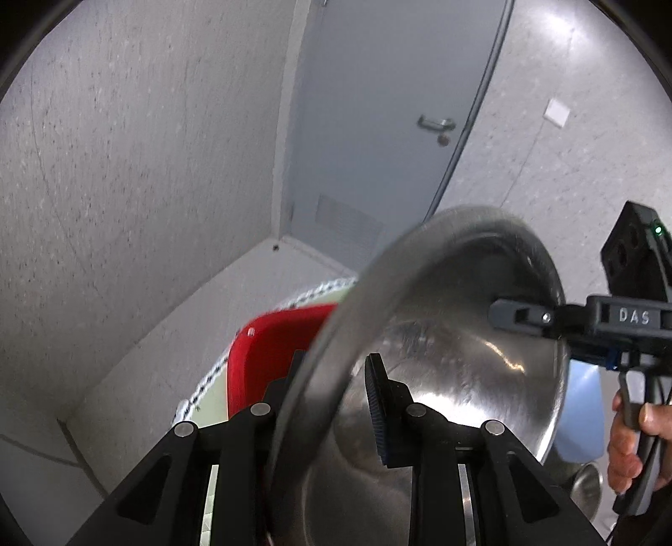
1. depth of pixel x=223, y=324 relative to pixel x=404, y=163, how much more
[cm] Format: JSON
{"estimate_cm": 22.4}
2. How far away does pixel x=388, y=387 sit from the point where this was shot? [cm] Format: JSON
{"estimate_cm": 9.7}
3. is the camera less than 200 centimetres away from pixel x=121, y=231
Format: JSON
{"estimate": true}
4. depth of pixel x=313, y=240
[cm] Format: JSON
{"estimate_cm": 175.4}
